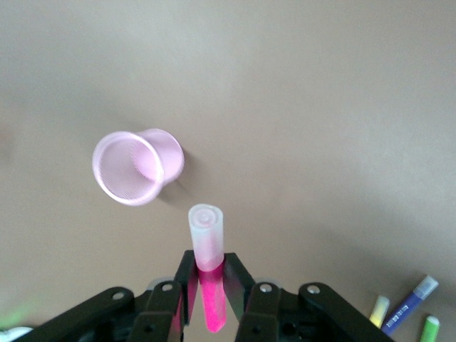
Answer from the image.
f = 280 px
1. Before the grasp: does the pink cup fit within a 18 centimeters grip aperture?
Yes
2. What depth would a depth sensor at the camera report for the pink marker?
12.1 centimeters
